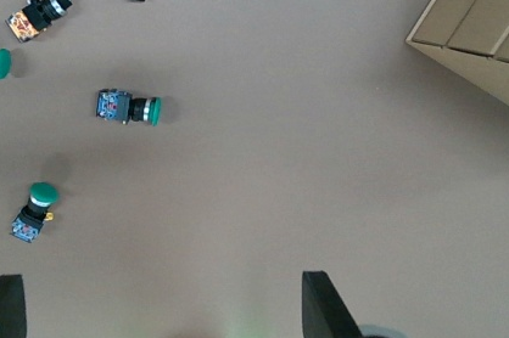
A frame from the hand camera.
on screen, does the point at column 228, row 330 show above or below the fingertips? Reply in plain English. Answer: In the image, the point at column 228, row 330 is below the fingertips.
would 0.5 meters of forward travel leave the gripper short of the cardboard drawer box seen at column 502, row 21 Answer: nope
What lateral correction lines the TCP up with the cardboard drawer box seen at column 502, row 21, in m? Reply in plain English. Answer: I need to move sideways to line up with the cardboard drawer box seen at column 502, row 21, and the move is 0.313 meters to the right.
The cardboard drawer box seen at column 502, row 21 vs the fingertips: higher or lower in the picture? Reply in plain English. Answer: In the picture, the cardboard drawer box seen at column 502, row 21 appears higher than the fingertips.
